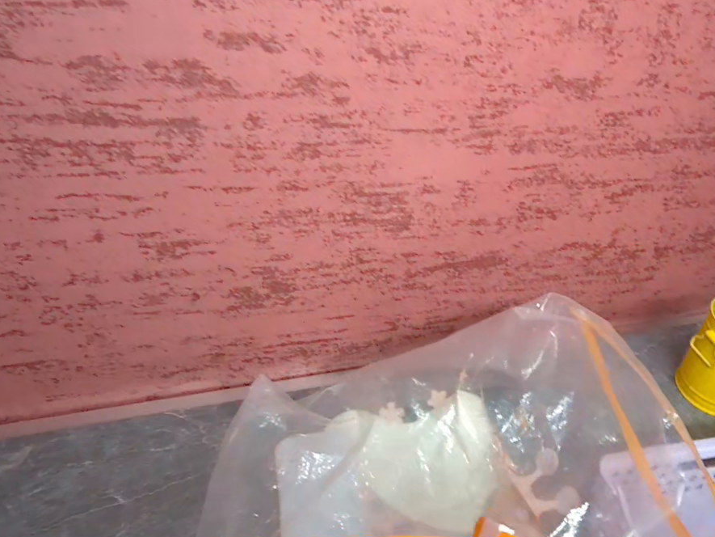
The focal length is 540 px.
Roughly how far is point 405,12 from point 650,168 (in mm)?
350

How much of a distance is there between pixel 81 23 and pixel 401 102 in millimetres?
243

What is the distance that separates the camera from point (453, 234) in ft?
1.99

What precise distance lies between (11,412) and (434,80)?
1.713 ft

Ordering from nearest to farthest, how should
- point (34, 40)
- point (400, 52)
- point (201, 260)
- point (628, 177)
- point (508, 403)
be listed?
point (34, 40), point (400, 52), point (508, 403), point (201, 260), point (628, 177)

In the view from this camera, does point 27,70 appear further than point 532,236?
No

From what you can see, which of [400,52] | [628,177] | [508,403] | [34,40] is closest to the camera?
[34,40]

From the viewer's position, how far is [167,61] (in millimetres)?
465

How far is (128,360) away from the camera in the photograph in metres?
0.61

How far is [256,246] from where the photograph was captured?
1.859 ft

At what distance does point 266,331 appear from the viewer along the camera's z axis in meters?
0.63

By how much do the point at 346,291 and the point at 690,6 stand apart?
1.469 ft

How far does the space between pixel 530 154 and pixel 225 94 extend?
11.81 inches

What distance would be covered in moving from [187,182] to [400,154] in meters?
0.19

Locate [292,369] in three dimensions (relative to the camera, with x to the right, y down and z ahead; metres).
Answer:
(-0.071, 0.114, 0.665)

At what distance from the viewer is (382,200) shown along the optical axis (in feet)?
1.85

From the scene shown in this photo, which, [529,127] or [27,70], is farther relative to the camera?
[529,127]

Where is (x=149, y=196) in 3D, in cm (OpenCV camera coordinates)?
(-17.3, -5.6, 52.1)

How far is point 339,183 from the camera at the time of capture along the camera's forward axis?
1.785 feet

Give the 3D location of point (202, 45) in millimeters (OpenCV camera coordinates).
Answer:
(-112, -157, 463)

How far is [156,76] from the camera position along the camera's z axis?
1.539 feet

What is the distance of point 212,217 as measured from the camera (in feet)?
1.78

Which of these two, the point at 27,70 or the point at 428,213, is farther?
the point at 428,213
